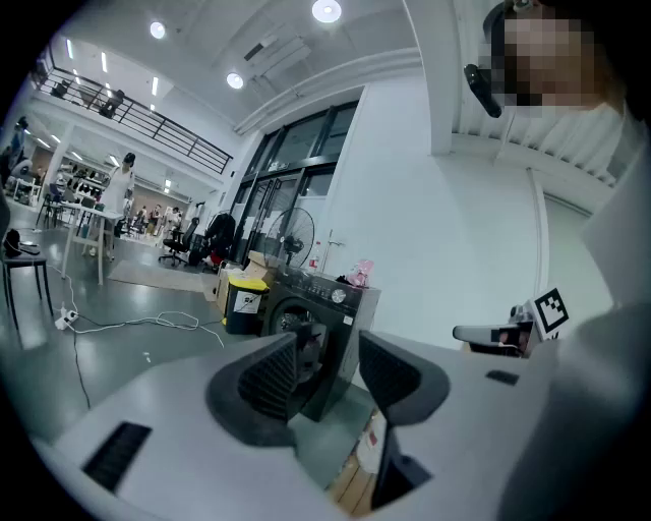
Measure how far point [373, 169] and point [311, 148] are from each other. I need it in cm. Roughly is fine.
188 cm
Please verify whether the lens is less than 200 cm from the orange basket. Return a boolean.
There isn't an orange basket in this view.
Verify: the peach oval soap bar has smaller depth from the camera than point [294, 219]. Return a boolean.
I can't find the peach oval soap bar in this picture.
